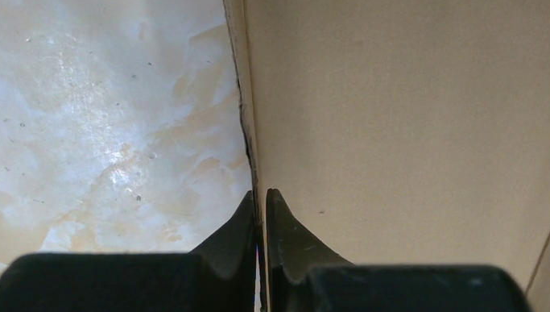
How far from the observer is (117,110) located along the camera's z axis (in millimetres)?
143

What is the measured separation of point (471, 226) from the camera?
7.85 inches

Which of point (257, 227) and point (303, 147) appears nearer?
point (257, 227)

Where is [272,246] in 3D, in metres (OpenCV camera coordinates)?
(-0.001, 0.024, 0.092)

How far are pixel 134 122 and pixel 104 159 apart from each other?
0.02m

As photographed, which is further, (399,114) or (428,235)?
(428,235)

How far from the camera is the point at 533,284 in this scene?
0.740 feet

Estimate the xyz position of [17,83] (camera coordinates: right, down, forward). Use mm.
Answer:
(-101, -28, 132)

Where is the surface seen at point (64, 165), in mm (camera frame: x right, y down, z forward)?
(-94, 4, 151)

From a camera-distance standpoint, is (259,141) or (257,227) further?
(259,141)

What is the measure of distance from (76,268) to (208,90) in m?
0.12

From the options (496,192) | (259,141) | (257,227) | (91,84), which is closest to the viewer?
(257,227)

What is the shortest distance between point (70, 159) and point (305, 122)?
10.6 centimetres

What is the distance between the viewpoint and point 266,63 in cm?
14.3

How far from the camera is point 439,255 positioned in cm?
20.8

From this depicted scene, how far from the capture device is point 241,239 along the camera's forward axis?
0.09m

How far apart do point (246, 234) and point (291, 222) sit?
0.02 meters

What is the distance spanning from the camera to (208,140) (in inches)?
6.15

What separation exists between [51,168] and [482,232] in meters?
0.23

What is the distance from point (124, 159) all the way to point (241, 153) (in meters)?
0.05

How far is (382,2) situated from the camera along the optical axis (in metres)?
0.14

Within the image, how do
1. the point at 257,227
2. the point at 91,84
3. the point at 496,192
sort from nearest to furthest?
the point at 257,227
the point at 91,84
the point at 496,192

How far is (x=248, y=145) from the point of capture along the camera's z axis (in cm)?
16.0
